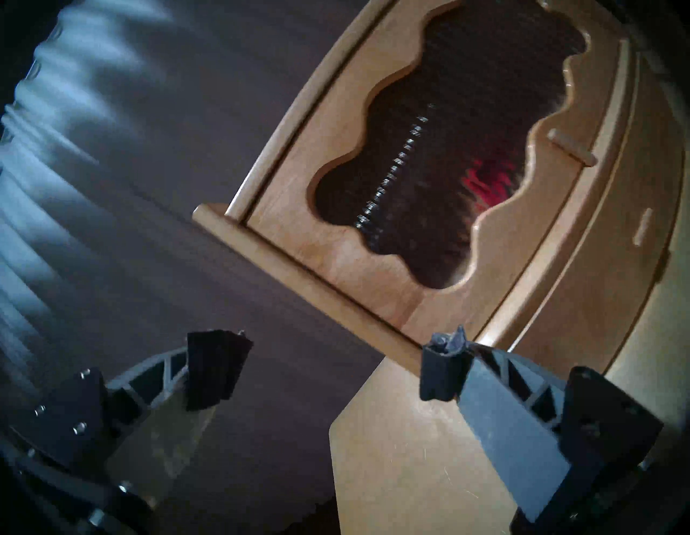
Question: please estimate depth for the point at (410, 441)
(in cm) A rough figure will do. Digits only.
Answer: 38

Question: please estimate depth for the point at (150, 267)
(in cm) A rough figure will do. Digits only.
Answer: 100

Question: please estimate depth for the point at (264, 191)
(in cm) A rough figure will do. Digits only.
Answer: 20

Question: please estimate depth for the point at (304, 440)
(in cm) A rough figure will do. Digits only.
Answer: 126

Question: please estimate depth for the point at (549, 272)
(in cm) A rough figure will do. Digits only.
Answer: 17

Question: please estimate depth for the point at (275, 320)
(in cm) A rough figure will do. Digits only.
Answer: 109

